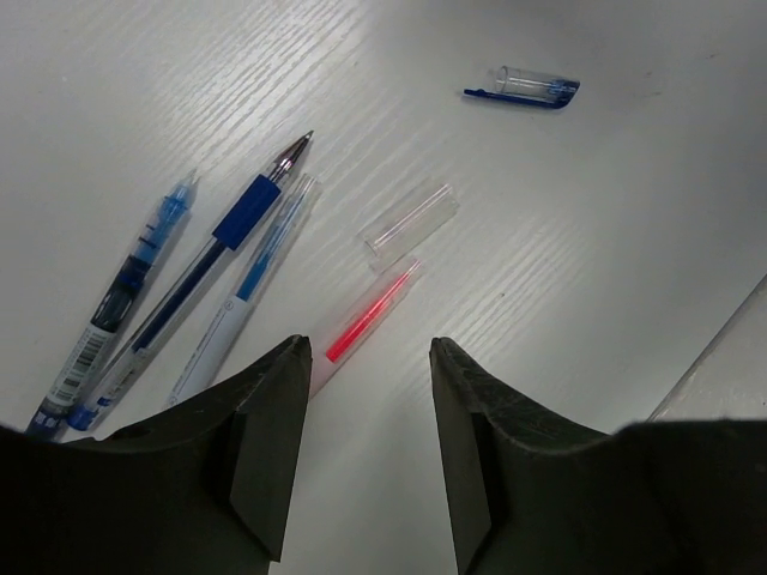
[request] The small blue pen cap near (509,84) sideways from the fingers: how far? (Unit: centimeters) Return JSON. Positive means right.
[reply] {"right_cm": 5.7}
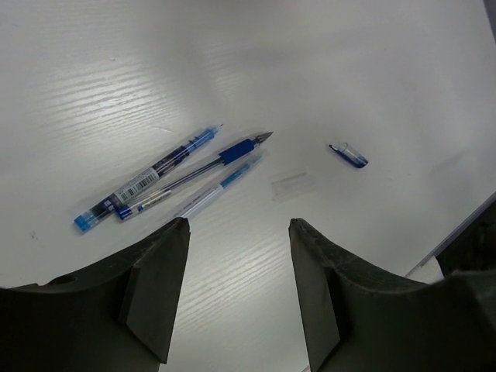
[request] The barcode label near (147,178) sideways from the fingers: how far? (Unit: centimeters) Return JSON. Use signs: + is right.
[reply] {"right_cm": -6.2}
